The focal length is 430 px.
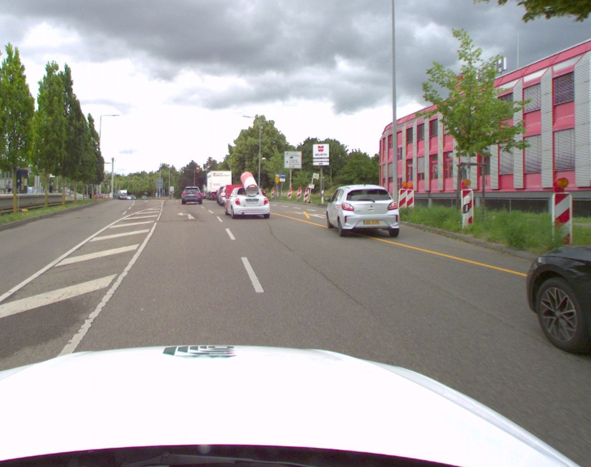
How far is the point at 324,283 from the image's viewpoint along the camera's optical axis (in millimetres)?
6980

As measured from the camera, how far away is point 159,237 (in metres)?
11.9

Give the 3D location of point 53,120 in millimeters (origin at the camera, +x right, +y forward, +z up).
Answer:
(-14747, 23388, 6652)

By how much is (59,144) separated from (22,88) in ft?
20.6

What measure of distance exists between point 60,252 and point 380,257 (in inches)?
267

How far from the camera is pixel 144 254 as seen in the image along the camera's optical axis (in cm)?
893

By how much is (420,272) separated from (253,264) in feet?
9.26

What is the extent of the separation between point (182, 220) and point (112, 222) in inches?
113

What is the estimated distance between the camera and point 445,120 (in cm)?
1574

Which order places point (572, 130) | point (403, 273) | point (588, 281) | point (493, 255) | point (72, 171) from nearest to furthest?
point (588, 281) < point (403, 273) < point (493, 255) < point (572, 130) < point (72, 171)

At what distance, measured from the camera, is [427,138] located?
39139mm

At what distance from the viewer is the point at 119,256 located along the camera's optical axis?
8.63 metres

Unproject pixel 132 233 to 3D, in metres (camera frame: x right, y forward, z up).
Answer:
(-4.98, 12.52, -0.05)

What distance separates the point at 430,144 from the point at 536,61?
37.3 ft

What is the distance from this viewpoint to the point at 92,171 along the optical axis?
129 ft

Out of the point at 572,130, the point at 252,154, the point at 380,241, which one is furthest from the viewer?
the point at 252,154

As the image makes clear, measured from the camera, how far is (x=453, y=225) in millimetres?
13812

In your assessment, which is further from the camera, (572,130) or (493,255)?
(572,130)

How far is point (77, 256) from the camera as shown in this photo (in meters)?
8.42

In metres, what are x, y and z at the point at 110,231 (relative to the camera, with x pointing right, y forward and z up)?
(-5.86, 12.90, -0.01)

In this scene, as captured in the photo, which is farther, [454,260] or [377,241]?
[377,241]

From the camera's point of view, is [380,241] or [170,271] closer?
[170,271]

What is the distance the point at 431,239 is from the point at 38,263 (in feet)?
31.8
